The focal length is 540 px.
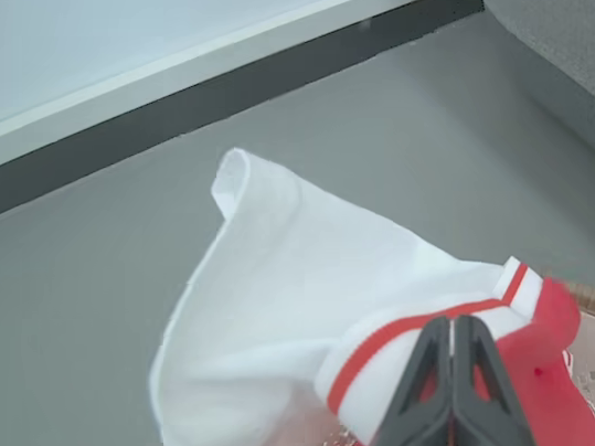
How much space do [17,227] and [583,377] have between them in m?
0.460

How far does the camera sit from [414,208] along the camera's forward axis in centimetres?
45.1

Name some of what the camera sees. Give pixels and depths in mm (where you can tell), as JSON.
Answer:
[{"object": "white panel", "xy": [268, 305]}, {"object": "dark baseboard", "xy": [75, 145], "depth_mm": 511}]

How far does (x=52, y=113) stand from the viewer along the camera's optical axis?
0.479 meters

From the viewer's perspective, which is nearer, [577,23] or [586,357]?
[586,357]

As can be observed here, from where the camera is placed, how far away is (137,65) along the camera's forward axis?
49.7 centimetres

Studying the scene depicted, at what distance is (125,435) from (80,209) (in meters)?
0.210

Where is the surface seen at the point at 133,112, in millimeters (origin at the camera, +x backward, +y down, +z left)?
(-513, -89, 130)

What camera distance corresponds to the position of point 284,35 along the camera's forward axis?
52.2 centimetres

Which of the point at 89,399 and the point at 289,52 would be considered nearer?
the point at 89,399

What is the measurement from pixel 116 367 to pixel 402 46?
40.7 cm

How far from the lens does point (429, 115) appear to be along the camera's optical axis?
0.513 m

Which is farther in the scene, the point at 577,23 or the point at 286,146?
the point at 286,146

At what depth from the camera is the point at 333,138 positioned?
515mm

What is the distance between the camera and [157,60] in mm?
499

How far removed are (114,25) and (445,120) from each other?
27.5 cm

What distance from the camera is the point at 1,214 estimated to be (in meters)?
0.521

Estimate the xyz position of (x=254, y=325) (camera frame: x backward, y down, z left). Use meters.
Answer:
(-0.149, 0.028, 0.011)
